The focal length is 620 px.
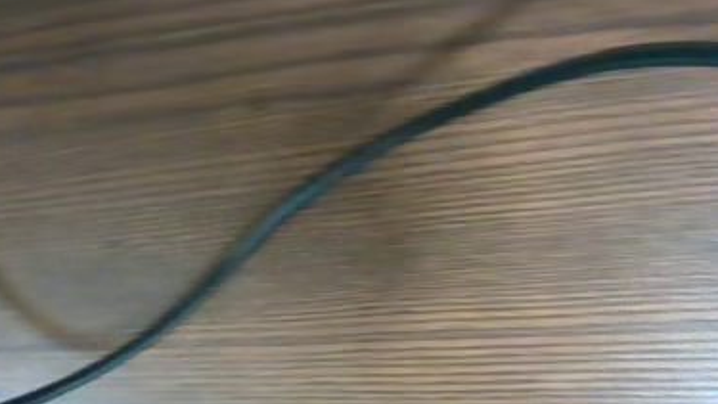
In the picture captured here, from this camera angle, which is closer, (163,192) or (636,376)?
(636,376)

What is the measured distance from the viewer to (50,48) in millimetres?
195

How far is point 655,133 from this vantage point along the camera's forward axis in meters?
0.155

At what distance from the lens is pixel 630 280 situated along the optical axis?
6.17 inches

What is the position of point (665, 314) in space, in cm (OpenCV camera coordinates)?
(7.6, 2.8, 15.5)

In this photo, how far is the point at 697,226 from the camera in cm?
15.3

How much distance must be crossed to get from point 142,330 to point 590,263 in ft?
0.434

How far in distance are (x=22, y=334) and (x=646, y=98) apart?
20.0 cm

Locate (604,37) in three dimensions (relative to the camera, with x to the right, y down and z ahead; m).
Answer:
(0.060, -0.040, 0.157)

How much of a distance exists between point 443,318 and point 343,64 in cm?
7.4

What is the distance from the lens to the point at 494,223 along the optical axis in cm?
16.4

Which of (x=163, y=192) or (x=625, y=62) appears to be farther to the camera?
(x=163, y=192)

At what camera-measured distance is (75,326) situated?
19.6 centimetres

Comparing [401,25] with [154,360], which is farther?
[154,360]

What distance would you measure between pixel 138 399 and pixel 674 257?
0.160 m

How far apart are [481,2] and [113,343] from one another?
148 mm

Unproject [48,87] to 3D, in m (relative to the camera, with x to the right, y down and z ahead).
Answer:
(-0.098, -0.036, 0.195)

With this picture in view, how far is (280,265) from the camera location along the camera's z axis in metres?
0.178

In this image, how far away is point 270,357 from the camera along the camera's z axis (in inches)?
7.08

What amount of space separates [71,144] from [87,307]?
0.170ft

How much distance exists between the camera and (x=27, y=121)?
0.648 feet
